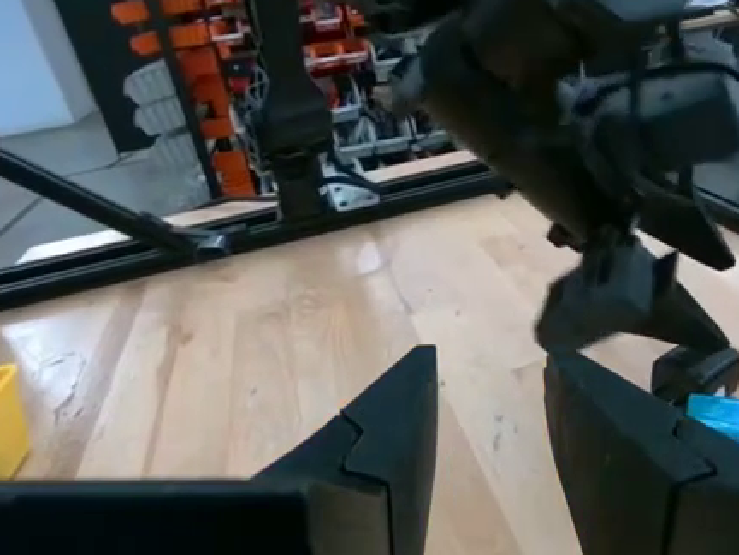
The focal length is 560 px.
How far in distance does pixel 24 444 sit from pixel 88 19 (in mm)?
3712

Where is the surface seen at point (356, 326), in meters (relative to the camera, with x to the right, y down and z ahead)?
(-0.009, 0.039, 0.451)

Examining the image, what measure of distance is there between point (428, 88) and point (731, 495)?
9.56 inches

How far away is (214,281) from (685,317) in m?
0.438

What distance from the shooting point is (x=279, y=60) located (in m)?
0.521

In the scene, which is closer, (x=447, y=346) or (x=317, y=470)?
(x=317, y=470)

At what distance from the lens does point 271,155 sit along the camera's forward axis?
1.930ft

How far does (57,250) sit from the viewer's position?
0.684 metres

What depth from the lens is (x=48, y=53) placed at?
4552mm

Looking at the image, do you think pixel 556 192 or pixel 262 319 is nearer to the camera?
pixel 556 192

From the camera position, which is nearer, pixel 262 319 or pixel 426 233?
pixel 262 319

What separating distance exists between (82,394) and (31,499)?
452 mm

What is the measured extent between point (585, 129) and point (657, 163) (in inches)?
1.51

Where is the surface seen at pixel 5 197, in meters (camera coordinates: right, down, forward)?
(-2.184, -0.485, 3.647)

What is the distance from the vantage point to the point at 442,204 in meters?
0.639

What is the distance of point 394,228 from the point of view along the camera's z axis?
1.986 ft

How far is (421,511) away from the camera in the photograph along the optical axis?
8.2 centimetres

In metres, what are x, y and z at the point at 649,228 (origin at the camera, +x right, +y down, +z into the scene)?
(0.172, -0.030, 0.326)

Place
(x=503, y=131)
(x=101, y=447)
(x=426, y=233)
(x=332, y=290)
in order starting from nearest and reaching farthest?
(x=503, y=131) < (x=101, y=447) < (x=332, y=290) < (x=426, y=233)

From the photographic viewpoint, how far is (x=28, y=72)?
4.616m

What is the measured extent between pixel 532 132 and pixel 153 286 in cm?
45.0

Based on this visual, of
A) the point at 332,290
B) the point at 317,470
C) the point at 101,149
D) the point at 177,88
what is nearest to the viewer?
the point at 317,470

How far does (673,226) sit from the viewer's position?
1.039ft
